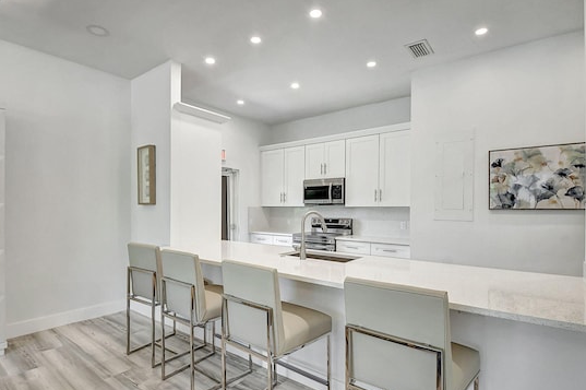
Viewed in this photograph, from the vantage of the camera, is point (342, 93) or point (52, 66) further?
point (342, 93)

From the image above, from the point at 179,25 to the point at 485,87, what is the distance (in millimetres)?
3087

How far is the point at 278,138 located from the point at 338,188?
6.16 feet

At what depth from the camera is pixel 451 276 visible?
1.92 m

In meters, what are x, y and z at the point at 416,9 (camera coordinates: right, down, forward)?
(0.99, -1.50, 2.78)

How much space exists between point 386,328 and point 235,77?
11.7 ft

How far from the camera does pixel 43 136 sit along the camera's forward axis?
134 inches

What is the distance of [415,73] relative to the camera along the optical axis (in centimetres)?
397

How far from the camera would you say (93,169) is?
381 cm

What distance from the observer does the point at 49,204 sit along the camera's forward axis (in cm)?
345

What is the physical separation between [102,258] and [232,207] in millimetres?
2380

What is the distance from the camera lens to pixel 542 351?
1.55 m

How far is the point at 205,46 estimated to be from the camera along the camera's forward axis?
3346mm

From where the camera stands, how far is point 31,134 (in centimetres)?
333

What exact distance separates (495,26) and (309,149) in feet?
9.88

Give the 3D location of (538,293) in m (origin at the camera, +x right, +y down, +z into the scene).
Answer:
(1.16, 0.47, 1.59)

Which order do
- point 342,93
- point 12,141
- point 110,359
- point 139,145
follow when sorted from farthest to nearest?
1. point 342,93
2. point 139,145
3. point 12,141
4. point 110,359

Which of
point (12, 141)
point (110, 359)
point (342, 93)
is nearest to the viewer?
point (110, 359)

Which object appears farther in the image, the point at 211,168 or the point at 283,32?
the point at 211,168

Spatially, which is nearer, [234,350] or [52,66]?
[234,350]

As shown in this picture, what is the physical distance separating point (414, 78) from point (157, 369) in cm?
402

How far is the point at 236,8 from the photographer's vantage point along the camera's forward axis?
272cm

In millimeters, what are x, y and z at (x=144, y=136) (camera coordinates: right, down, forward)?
(-1809, -711, 3945)
